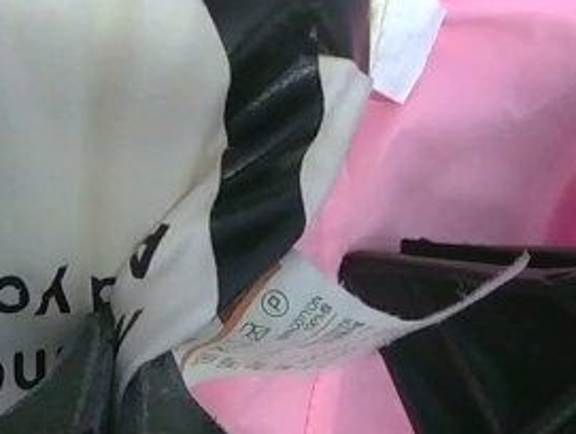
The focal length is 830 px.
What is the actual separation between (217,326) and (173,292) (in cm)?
1.6

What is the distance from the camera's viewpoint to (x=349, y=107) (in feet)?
0.515

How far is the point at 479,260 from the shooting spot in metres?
0.254

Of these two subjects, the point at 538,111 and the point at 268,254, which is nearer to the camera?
the point at 268,254

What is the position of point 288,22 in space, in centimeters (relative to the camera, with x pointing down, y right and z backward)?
(-3.5, 0.0, -15.2)

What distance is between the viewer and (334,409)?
0.292m

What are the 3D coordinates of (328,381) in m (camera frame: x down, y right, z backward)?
(0.056, 0.013, -0.288)

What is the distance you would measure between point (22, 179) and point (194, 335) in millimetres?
43

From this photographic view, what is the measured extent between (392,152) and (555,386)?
0.084m

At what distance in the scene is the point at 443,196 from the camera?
0.286m

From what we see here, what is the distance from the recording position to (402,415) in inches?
12.23

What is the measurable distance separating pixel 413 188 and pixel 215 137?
138mm

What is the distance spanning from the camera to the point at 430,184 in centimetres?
28.0

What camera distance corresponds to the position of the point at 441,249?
266 mm

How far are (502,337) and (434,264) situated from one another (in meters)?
0.028

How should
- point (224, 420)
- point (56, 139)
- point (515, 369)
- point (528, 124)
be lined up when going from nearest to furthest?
1. point (56, 139)
2. point (515, 369)
3. point (224, 420)
4. point (528, 124)

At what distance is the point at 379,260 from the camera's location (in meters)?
0.255

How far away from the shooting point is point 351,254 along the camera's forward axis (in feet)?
0.865

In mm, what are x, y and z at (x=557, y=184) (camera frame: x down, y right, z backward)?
(-12, 97, -321)

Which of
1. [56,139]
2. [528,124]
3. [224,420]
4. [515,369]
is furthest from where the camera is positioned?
[528,124]

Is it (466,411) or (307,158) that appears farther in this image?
(466,411)

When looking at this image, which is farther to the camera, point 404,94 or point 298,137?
point 404,94

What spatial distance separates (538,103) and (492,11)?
4.3cm
